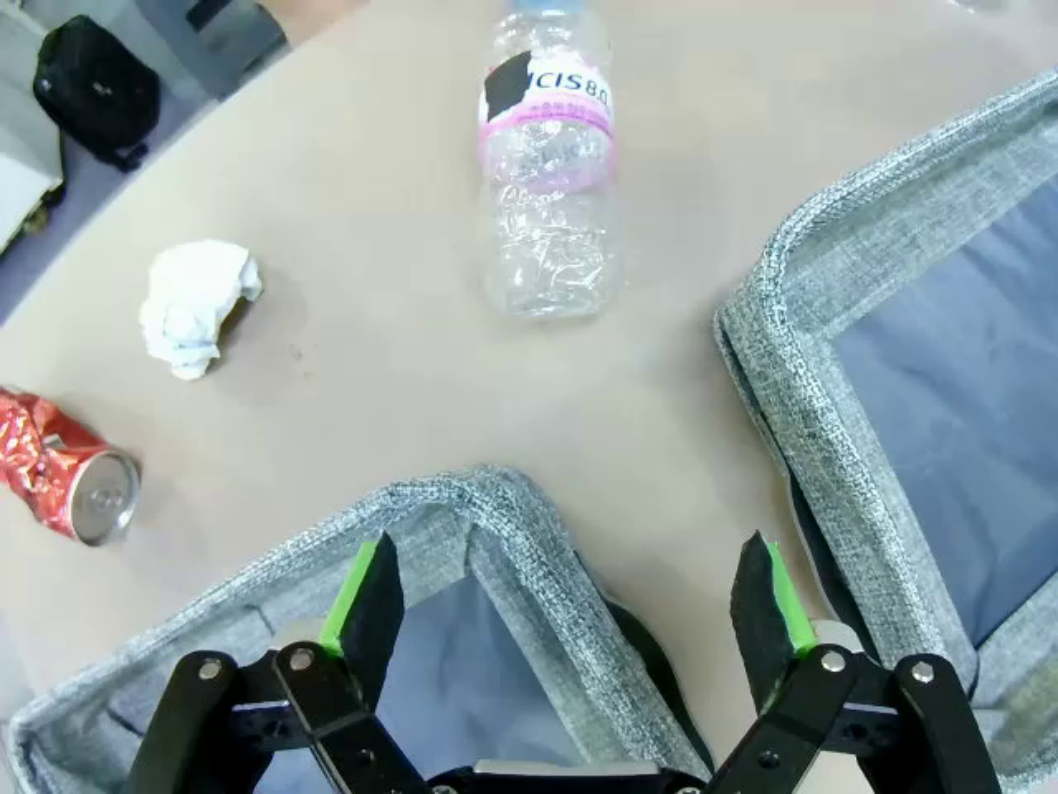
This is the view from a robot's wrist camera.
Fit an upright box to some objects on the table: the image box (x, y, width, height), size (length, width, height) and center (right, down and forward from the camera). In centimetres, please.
crumpled white paper: [139, 240, 124, 140], [6.0, 5.1, 3.7], [-15.0, -4.1, 25.2] cm

